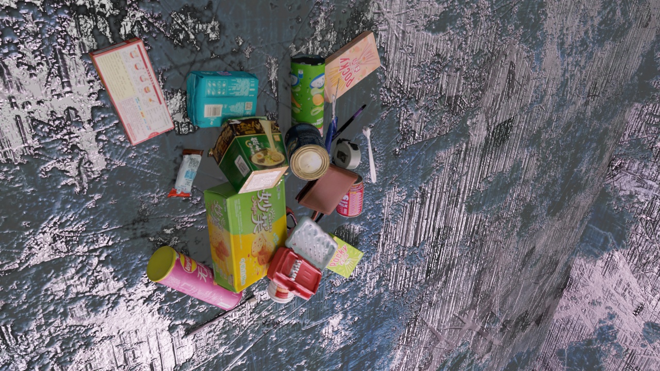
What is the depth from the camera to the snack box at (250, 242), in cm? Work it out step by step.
Edge pixels: (228, 183), (229, 290)
Physical size across the line of sight: about 21.8 cm
Size in the image = sqrt((229 - 228)^2 + (290 - 183)^2) = 107 px
Focal length: about 470 px
Distance from the camera = focal length * physical size / size in the image = 470 * 21.8 / 107 = 95.8 cm
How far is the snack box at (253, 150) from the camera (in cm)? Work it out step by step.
Edge pixels: (209, 154), (286, 154)
Physical size across the line of sight: about 14.3 cm
Size in the image = 286 - 209 = 77 px
Distance from the camera = focal length * physical size / size in the image = 470 * 14.3 / 77 = 87.3 cm
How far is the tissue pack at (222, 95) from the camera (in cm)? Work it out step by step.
Edge pixels: (186, 98), (257, 98)
Physical size across the line of sight: about 12.7 cm
Size in the image = 257 - 186 = 71 px
Distance from the camera = focal length * physical size / size in the image = 470 * 12.7 / 71 = 84.1 cm
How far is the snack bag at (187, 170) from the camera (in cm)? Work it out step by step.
Edge pixels: (194, 149), (178, 196)
Physical size across the line of sight: about 9.3 cm
Size in the image = sqrt((194 - 178)^2 + (196 - 149)^2) = 50 px
Distance from the camera = focal length * physical size / size in the image = 470 * 9.3 / 50 = 87.4 cm
